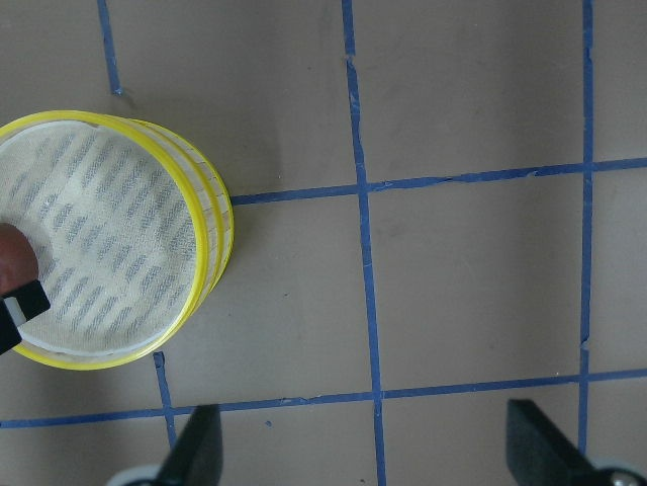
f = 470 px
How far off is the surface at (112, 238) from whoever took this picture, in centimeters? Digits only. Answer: 42.3
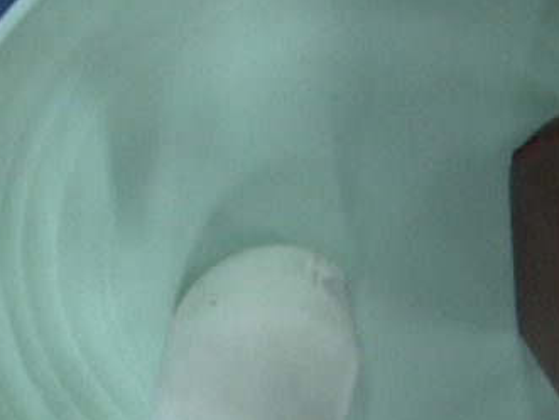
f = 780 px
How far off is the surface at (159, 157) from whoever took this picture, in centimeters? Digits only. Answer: 18.6
